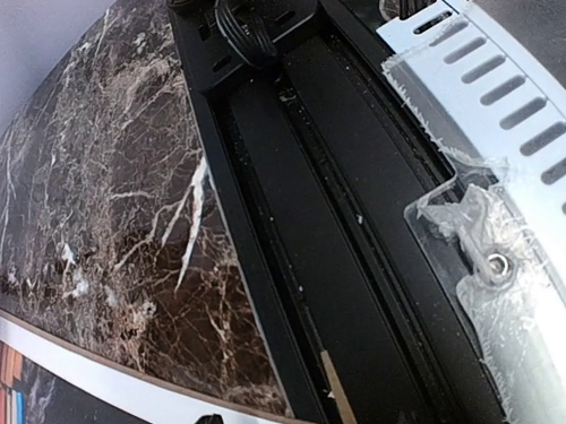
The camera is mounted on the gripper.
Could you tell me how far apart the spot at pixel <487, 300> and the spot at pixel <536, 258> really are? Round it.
about 2 centimeters
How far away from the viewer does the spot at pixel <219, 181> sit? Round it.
about 16 centimeters
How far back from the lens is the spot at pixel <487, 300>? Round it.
about 9 centimeters
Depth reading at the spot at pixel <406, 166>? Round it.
about 12 centimeters
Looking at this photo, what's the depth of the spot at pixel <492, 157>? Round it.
about 10 centimeters
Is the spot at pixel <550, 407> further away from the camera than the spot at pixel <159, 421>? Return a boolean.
false
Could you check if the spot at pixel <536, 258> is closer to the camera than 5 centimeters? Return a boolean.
false
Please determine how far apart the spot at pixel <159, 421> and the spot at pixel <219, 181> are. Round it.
about 10 centimeters
